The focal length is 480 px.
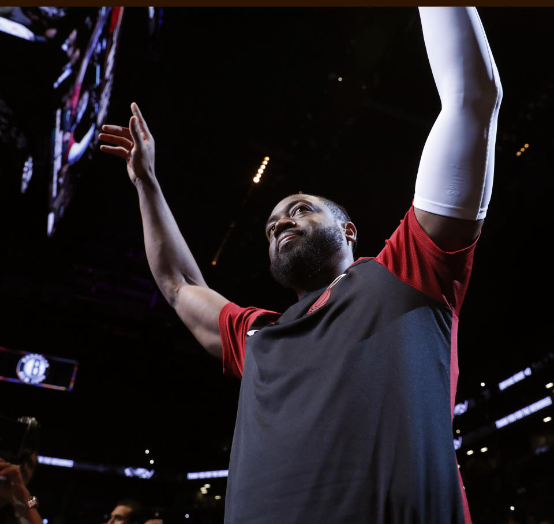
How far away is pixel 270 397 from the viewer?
91 centimetres

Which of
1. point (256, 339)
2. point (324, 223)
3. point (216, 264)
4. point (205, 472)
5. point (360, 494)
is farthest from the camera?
point (205, 472)

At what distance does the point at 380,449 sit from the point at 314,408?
5.0 inches

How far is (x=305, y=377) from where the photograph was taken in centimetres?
88

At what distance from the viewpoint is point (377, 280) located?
36.2 inches

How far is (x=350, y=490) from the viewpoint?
2.35 feet

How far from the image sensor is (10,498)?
6.50 ft

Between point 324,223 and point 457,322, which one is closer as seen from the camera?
point 457,322

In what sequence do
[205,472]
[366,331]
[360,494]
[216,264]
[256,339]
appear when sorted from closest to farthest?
[360,494] → [366,331] → [256,339] → [216,264] → [205,472]

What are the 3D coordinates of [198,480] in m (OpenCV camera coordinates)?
(-2.07, 5.77, 12.75)

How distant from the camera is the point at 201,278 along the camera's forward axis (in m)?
1.49

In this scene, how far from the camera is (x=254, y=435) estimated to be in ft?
2.91

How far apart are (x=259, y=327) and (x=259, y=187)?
4076 mm

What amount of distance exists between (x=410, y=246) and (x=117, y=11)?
8.71 feet

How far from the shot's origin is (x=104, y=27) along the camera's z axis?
3.10 m

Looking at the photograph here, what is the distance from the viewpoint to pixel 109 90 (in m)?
2.82

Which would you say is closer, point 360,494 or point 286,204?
point 360,494

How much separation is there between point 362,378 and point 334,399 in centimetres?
6

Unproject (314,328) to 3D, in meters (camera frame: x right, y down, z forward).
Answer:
(0.07, 0.13, 0.96)

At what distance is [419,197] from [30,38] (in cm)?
498

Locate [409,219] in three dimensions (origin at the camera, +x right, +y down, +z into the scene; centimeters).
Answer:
(25, -8, 92)

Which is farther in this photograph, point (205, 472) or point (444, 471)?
point (205, 472)

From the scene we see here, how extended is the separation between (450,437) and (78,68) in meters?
3.86
